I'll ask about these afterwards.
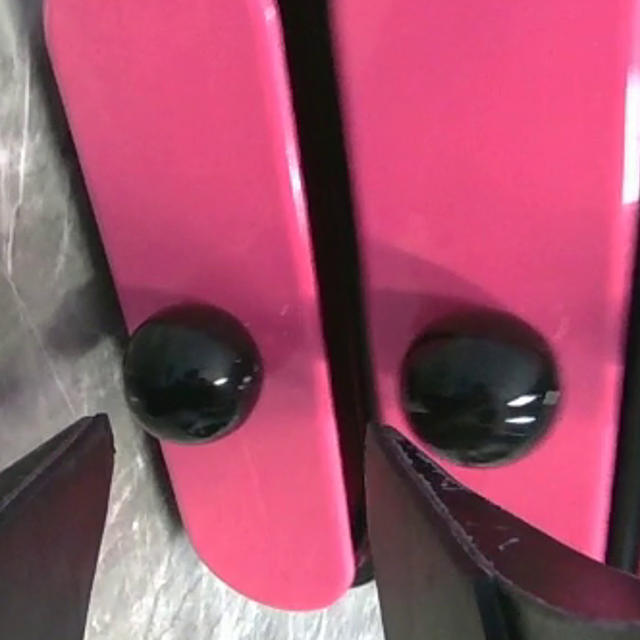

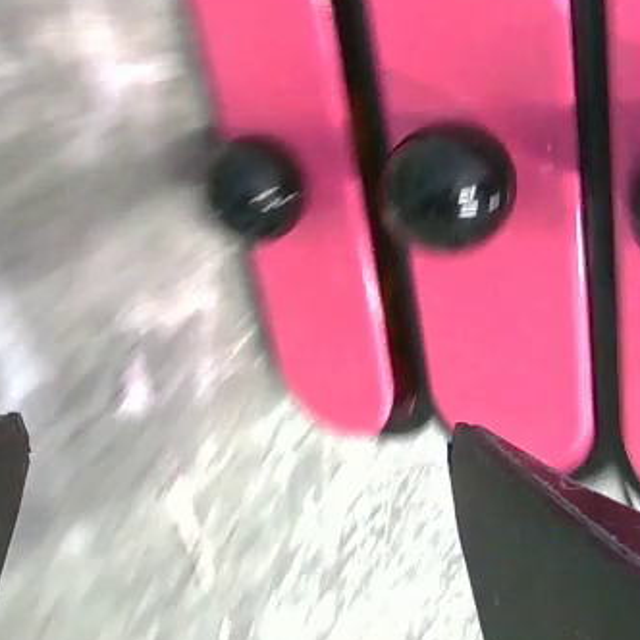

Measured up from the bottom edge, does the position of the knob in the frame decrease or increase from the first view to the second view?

Increase

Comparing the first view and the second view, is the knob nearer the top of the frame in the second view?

Yes

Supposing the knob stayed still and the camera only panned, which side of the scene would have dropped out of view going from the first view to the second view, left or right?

Right

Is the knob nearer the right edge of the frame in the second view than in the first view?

Yes

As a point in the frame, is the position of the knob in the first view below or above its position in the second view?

Below

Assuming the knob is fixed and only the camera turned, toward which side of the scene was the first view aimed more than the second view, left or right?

Right

